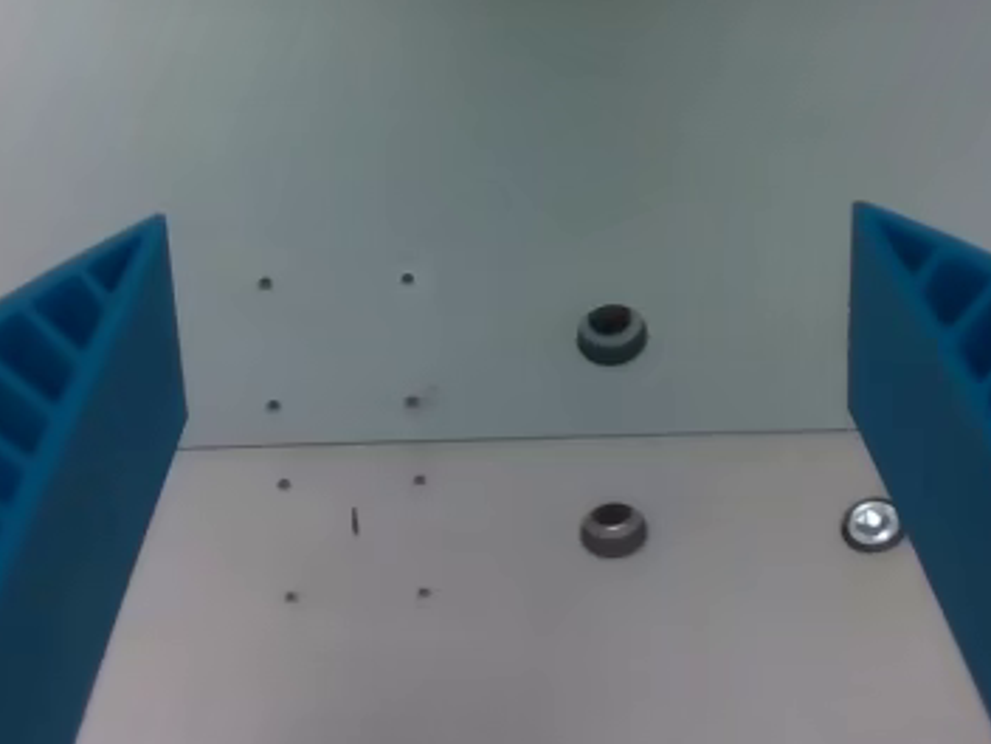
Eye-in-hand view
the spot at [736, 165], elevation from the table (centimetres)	0.0
